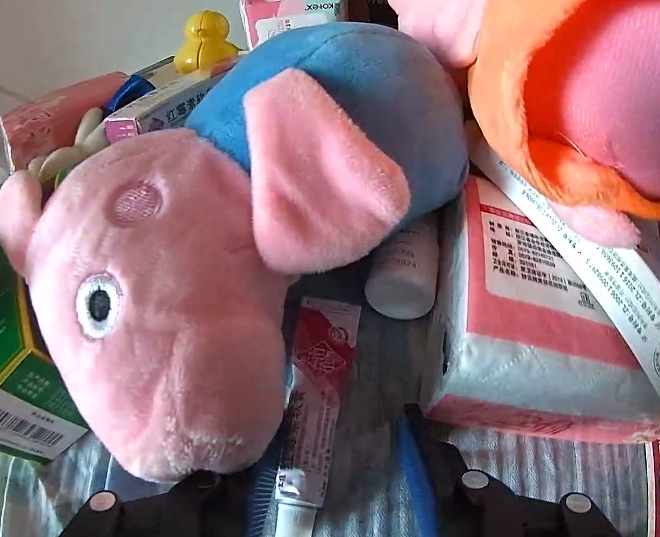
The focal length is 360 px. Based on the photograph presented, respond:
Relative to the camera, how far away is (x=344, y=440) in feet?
0.376

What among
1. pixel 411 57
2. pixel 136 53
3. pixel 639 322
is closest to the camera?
pixel 639 322

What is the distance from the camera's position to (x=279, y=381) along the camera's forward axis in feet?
0.291

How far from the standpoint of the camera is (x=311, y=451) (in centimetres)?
10.8

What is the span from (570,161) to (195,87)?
0.158m

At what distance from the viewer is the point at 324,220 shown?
0.275 ft

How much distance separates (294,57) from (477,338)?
3.75 inches

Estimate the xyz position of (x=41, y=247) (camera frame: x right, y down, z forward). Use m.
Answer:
(-0.078, -0.009, 0.074)

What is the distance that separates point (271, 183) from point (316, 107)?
0.022 meters

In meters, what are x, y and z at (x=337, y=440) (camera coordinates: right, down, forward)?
(0.003, 0.060, 0.115)

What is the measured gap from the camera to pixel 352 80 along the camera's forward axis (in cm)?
9.0

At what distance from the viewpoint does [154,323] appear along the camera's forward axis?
69mm

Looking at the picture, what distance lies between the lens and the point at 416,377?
12.9 cm

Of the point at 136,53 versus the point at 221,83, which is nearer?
the point at 221,83

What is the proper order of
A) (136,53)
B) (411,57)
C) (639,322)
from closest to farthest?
(639,322) → (411,57) → (136,53)

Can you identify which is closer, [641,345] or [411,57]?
[641,345]

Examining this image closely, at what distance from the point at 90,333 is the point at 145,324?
0.054 ft

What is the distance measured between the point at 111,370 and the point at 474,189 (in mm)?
126

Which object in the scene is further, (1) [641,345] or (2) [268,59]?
(2) [268,59]

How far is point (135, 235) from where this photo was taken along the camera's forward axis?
74 millimetres

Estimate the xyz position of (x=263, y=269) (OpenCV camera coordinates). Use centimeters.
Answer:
(-1.6, 0.0, 8.4)

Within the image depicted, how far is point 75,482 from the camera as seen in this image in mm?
97

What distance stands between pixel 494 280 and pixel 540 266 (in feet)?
0.064
